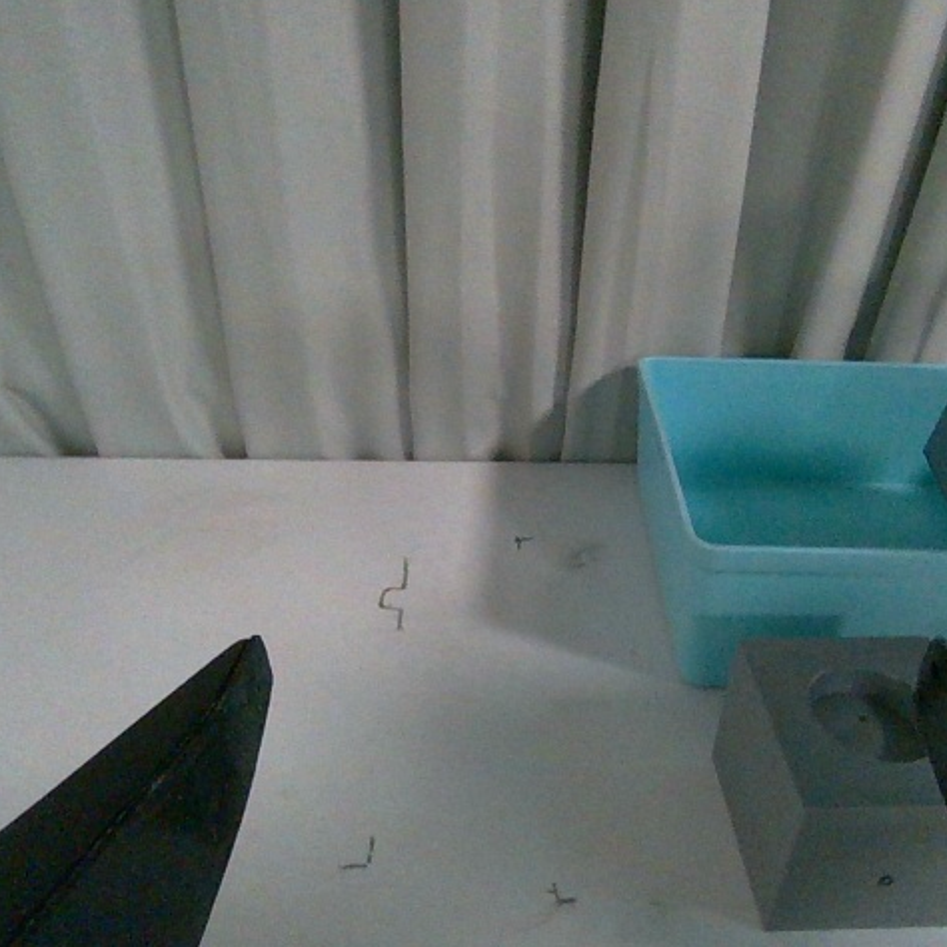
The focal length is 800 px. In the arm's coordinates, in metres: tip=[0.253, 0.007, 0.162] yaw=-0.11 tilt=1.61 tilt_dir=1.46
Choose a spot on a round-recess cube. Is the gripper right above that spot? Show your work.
Round-recess cube: pixel (850, 778)
Where the gripper would land: below the picture
Error right in the picture: about 0.126 m
Error up in the picture: about 0.131 m
Picture right, in the arm's axes = (cos(yaw), sin(yaw)) = (cos(-0.11), sin(-0.11)) = (0.994, -0.110)
Picture up, in the arm's axes = (-sin(yaw), cos(yaw)) = (0.110, 0.994)
Move = error right * picture right + error up * picture up = 0.126 * (0.994, -0.110) + 0.131 * (0.110, 0.994) = (0.140, 0.116) m
Goal = tip + move = (0.253, 0.007) + (0.140, 0.116) = (0.393, 0.123) m
Distance to move = sqrt(0.140^2 + 0.116^2) = 0.182 m
Lined up (within 0.02 m)? 0.182 >= 0.02, so no
